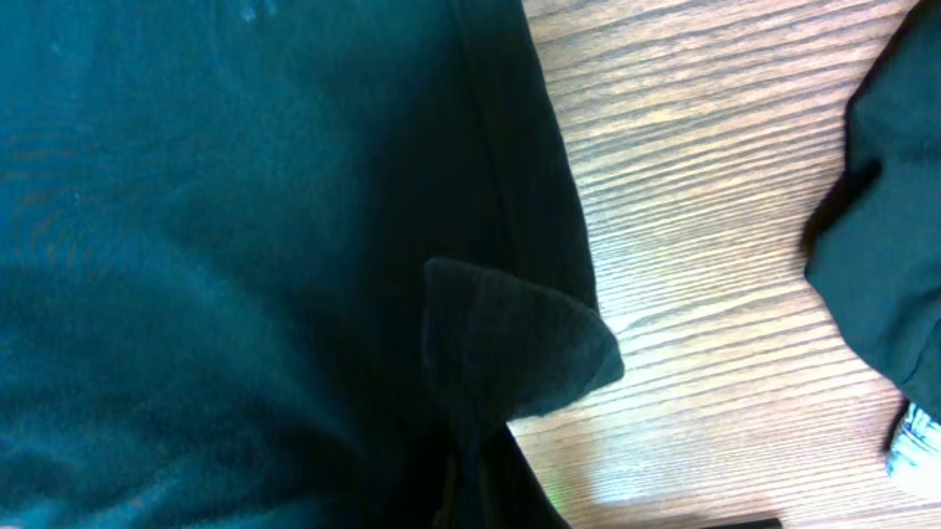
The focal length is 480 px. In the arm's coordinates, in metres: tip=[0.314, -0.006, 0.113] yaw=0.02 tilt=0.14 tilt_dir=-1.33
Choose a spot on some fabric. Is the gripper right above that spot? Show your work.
Fabric: at (874, 266)
Going straight down, the gripper lands at: (459, 200)
Offset right in the image ≈ 0.176 m
Offset up in the image ≈ -0.030 m
Image right, in the arm's axes = (cos(yaw), sin(yaw)) = (cos(0.02), sin(0.02)) = (1.000, 0.020)
Image up, in the arm's axes = (-sin(yaw), cos(yaw)) = (-0.020, 1.000)
Move = offset right · image right + offset up · image up = 0.176 · (1.000, 0.020) + (-0.030) · (-0.020, 1.000) = (0.177, -0.026) m
Goal = tip + move = (0.314, -0.006) + (0.177, -0.026) = (0.491, -0.032) m
Length of the move = √(0.177² + (-0.026)²) = 0.179 m
Lined up (within 0.02 m)? 0.179 ≥ 0.02, so no
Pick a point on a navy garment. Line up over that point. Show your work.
Navy garment: at (299, 303)
Going straight down, the gripper lands at: (459, 200)
Offset right in the image ≈ -0.070 m
Offset up in the image ≈ -0.047 m
Image right, in the arm's axes = (cos(yaw), sin(yaw)) = (cos(0.02), sin(0.02)) = (1.000, 0.020)
Image up, in the arm's axes = (-sin(yaw), cos(yaw)) = (-0.020, 1.000)
Move = offset right · image right + offset up · image up = -0.070 · (1.000, 0.020) + (-0.047) · (-0.020, 1.000) = (-0.069, -0.048) m
Goal = tip + move = (0.314, -0.006) + (-0.069, -0.048) = (0.245, -0.054) m
Length of the move = √((-0.069)² + (-0.048)²) = 0.084 m
Lined up to begin with (within 0.02 m)? 0.084 ≥ 0.02, so no
